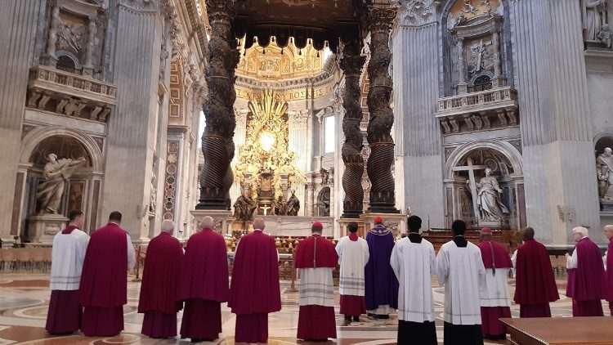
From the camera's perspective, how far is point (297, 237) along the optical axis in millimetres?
9797

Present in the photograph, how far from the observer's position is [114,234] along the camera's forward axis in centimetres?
438

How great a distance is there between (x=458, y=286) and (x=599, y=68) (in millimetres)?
12573

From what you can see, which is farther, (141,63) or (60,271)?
(141,63)

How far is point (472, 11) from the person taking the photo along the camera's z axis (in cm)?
1511

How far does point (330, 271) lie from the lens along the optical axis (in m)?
4.68

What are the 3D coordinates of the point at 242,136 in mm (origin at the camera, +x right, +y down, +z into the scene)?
(-4444, -2519, 29641)

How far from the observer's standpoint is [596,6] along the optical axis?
13281 millimetres

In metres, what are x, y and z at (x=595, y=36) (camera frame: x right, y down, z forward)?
(8.89, -4.19, 13.16)

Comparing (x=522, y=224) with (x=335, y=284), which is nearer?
(x=335, y=284)

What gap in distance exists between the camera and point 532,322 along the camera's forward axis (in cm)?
218

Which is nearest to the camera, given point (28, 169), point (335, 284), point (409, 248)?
point (409, 248)

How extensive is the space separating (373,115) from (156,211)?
12030 millimetres

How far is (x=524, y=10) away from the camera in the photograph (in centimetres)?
1330

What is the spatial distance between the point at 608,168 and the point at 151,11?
15.0 m

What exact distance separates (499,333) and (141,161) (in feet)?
38.1

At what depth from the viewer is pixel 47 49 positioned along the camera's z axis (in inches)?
482

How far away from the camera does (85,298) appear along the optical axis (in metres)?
4.13

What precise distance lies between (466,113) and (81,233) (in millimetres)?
12516

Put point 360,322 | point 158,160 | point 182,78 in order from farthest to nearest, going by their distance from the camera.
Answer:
point 182,78 → point 158,160 → point 360,322

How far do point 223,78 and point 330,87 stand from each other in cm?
2234

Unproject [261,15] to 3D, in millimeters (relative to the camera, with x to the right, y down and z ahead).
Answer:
(-843, -2963, 8102)

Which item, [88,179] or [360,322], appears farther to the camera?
[88,179]
